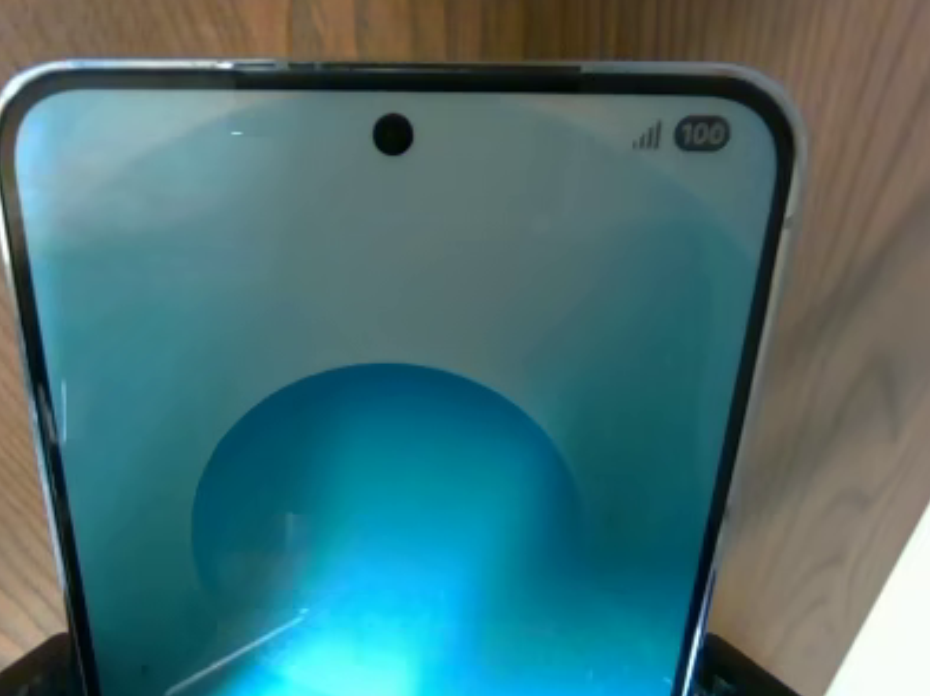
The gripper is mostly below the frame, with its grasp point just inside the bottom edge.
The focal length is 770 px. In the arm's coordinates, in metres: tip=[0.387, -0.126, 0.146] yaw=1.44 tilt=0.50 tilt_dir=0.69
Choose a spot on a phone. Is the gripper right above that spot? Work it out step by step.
Phone: pixel (393, 279)
Spot straight below the gripper: (366, 683)
Gap right in the image ≈ 0.007 m
Gap up in the image ≈ 0.050 m
Image right, in the arm's axes = (cos(yaw), sin(yaw)) = (cos(1.44), sin(1.44)) = (0.130, 0.991)
Image up, in the arm's axes = (-sin(yaw), cos(yaw)) = (-0.991, 0.130)
Move = gap right × image right + gap up × image up = 0.007 × (0.130, 0.991) + 0.050 × (-0.991, 0.130) = (-0.049, 0.013) m
Goal = tip + move = (0.387, -0.126) + (-0.049, 0.013) = (0.338, -0.113) m
Distance to move = √((-0.049)² + 0.013²) = 0.051 m
Lined up (within 0.02 m)? 0.051 ≥ 0.02, so no
